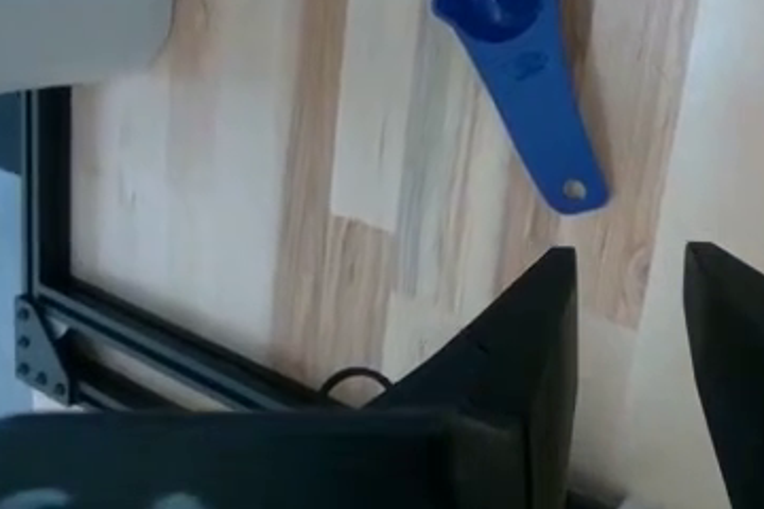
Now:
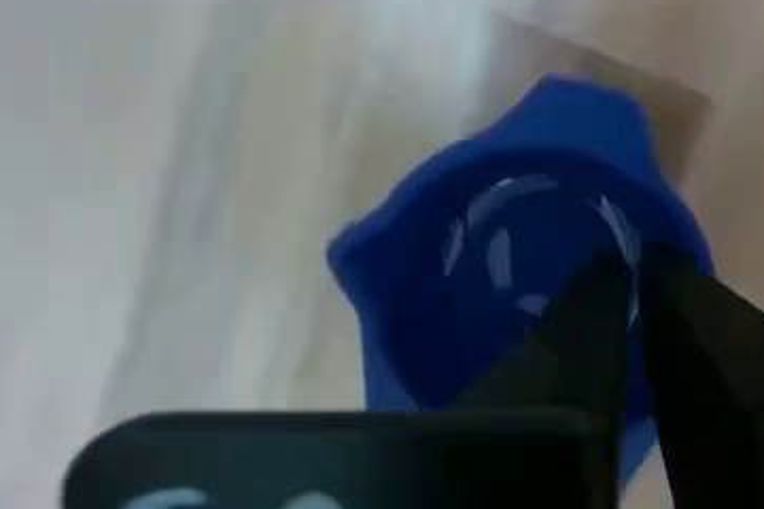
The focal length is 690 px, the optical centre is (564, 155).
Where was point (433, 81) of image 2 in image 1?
out of view
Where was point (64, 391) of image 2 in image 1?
[402, 58]
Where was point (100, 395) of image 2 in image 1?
[414, 57]
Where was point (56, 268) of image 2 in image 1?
[394, 6]
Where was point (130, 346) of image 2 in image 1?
[422, 32]
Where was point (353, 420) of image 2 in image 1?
on the gripper
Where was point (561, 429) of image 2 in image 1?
on the gripper
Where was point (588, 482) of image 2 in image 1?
on the gripper
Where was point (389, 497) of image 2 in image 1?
on the gripper
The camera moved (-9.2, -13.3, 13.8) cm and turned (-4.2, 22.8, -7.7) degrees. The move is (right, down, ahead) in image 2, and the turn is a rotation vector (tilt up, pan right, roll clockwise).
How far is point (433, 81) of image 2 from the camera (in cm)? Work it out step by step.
In image 1: out of view, so can't triangulate
Depth by eye ≈ 11.9 cm
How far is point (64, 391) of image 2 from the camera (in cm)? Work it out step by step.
In image 1: (402, 58)
Lens distortion: small
With the camera's turn undone = (402, 58) rotated by (4.2, -22.8, 7.7) degrees = (81, -66)
Shift in y = -66 − 391 = -457 px
Pixels from centre = -66 − 155 = -221 px
Depth = (focal length × move down − pixels from centre × move ahead) / shift = (690 × (-13.3) − (-221) × 13.8) / (-457) = (-9177 − (-3049.8)) / (-457) = -6127.2 / (-457) = 13.4 cm
